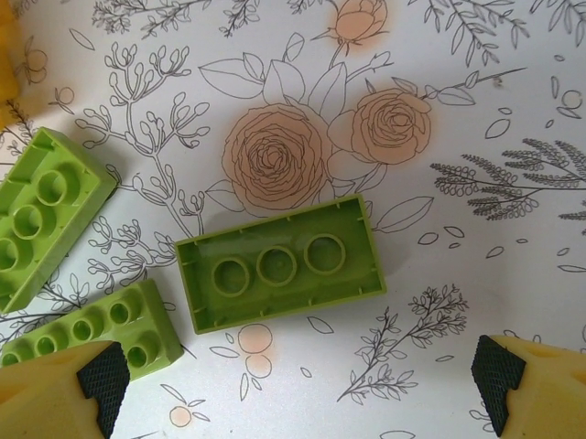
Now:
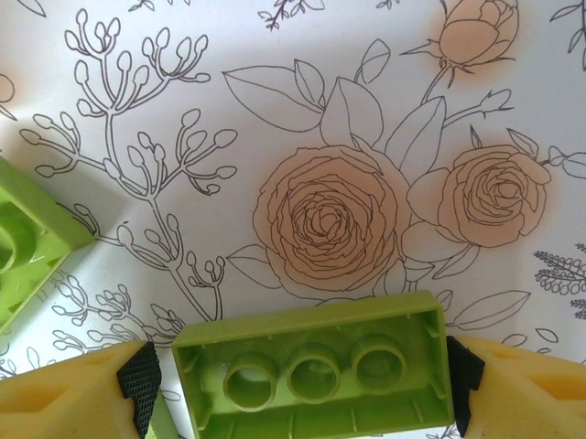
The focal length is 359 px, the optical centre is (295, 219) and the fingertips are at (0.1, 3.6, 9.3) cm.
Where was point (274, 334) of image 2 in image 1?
[243, 228]
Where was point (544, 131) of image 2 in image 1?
[418, 75]
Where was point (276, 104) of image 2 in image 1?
[233, 82]
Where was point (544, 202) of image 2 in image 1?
[429, 126]
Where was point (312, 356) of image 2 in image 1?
[273, 247]
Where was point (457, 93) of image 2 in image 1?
[352, 59]
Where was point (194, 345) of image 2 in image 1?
[189, 242]
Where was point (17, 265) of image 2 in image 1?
[66, 200]
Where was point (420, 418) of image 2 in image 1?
[360, 291]
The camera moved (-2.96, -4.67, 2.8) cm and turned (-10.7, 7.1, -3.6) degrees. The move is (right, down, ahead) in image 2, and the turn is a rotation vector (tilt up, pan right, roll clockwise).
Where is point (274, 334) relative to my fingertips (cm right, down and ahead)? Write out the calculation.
Match in image 1: (243, 228)
Lens distortion: small
Without the rotation = (243, 228) rotated by (10.7, -7.1, 3.6) degrees = (197, 155)
Shift in y = 155 - 334 = -179 px
Pixels from centre = 155 - 219 = -64 px
Depth = (focal length * move down - pixels from centre * move ahead) / shift = (359 * (-4.67) - (-64) * 2.8) / (-179) = (-1676.53 - (-179.2)) / (-179) = -1497.33 / (-179) = 8.4 cm
Right of the camera = (x - centre x) * depth / focal length = (274 - 295) * 8.4 / 359 = -0.5 cm
Down from the camera = (y - centre y) * depth / focal length = (334 - 219) * 8.4 / 359 = 2.7 cm
Offset = (right, down, depth) - fingertips = (-0.5, 2.7, 8.4) - (0.1, 3.6, 9.3) = (-0.6, -0.9, -0.9) cm
Between the fingers? maybe
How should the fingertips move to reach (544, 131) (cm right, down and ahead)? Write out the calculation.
Match in image 1: (418, 75)
Lens distortion: small
Without the rotation = (418, 75) rotated by (10.7, -7.1, 3.6) degrees = (391, 5)
Shift in x = 391 - 544 = -153 px
Pixels from centre = 391 - 295 = 96 px
Depth = (focal length * move right - pixels from centre * move ahead) / shift = (359 * (-2.96) - 96 * 2.8) / (-153) = (-1062.64 - 268.8) / (-153) = -1331.44 / (-153) = 8.7 cm
Right of the camera = (x - centre x) * depth / focal length = (544 - 295) * 8.7 / 359 = 6.0 cm
Down from the camera = (y - centre y) * depth / focal length = (131 - 219) * 8.7 / 359 = -2.1 cm
Offset = (right, down, depth) - fingertips = (6.0, -2.1, 8.7) - (0.1, 3.6, 9.3) = (5.9, -5.7, -0.6) cm
Between the fingers? no
